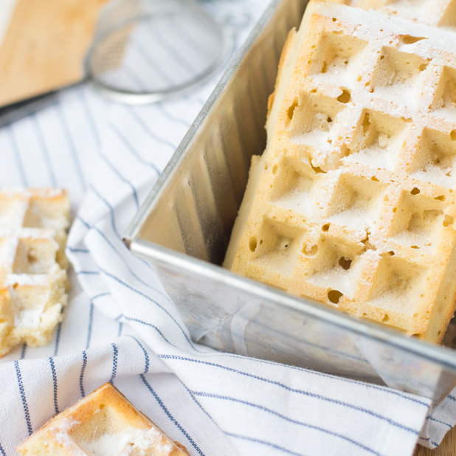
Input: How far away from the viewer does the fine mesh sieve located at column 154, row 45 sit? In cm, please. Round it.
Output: 49 cm.
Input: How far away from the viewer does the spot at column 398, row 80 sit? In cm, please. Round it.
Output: 36 cm.
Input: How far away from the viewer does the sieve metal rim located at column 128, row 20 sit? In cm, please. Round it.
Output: 50 cm.
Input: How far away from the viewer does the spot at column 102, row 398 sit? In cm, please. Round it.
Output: 35 cm.
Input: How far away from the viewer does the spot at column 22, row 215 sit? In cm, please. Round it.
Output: 40 cm.
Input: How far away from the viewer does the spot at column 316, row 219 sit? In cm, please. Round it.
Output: 35 cm.
